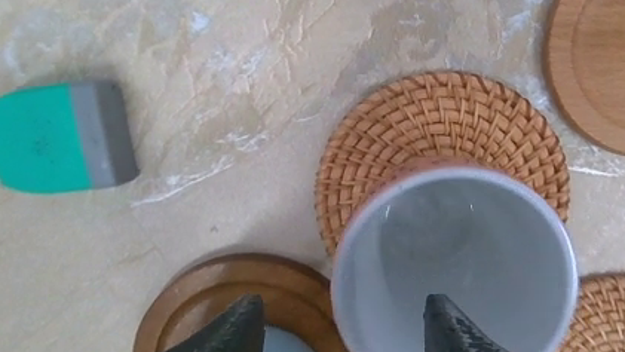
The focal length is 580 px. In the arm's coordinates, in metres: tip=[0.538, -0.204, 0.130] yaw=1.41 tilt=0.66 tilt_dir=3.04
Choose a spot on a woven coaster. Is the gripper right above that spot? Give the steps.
Woven coaster: at (438, 115)
Spot straight below the gripper: (347, 293)
Gap right in the picture ≈ 0.031 m
Gap up in the picture ≈ 0.048 m
Picture right, in the arm's axes = (cos(yaw), sin(yaw)) = (cos(1.41), sin(1.41)) = (0.160, 0.987)
Picture up, in the arm's axes = (-sin(yaw), cos(yaw)) = (-0.987, 0.160)
Move = gap right · picture right + gap up · picture up = 0.031 · (0.160, 0.987) + 0.048 · (-0.987, 0.160) = (-0.042, 0.038) m
New position = tip + move = (0.538, -0.204) + (-0.042, 0.038) = (0.496, -0.166) m
Distance to move = √((-0.042)² + 0.038²) = 0.057 m
Lined up (within 0.02 m)? 0.057 ≥ 0.02, so no
